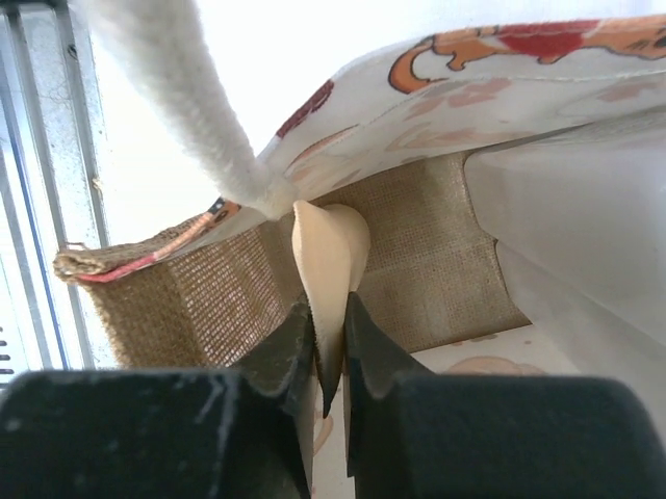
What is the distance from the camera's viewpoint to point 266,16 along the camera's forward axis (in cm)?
21.9

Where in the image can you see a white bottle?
(582, 230)

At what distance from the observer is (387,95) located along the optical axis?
100 millimetres

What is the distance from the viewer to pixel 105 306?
9.2cm

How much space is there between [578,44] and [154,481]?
101 mm

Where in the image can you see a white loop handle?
(156, 83)

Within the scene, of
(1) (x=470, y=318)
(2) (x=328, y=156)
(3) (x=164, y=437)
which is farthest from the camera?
(1) (x=470, y=318)

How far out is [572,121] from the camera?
14.0cm

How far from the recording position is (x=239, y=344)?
0.143 metres

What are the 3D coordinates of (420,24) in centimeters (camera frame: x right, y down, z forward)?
(4.6, -12.1, 21.3)

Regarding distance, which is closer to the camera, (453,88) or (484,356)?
(453,88)

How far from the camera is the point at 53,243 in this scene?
0.859ft

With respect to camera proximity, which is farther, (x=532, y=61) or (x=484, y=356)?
(x=484, y=356)

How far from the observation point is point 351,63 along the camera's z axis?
0.081 m

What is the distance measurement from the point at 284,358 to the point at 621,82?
0.106 m

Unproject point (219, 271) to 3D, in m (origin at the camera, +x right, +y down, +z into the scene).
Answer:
(-0.041, 0.007, 0.144)

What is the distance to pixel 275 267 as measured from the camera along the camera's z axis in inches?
9.61

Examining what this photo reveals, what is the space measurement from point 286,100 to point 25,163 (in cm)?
17.1

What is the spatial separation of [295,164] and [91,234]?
0.205 meters
